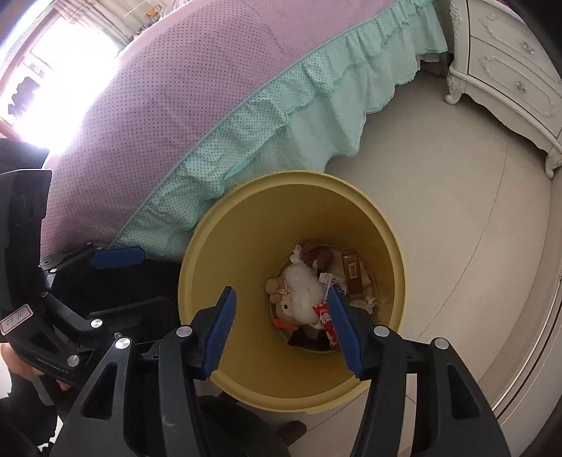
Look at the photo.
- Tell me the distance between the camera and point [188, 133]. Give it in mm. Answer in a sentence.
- That's 218 mm.
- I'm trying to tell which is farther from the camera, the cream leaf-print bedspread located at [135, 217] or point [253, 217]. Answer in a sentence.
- I don't see the cream leaf-print bedspread anywhere in the frame.
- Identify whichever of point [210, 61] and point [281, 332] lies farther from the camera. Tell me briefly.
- Point [281, 332].
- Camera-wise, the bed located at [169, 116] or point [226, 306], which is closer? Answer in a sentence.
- It's point [226, 306].
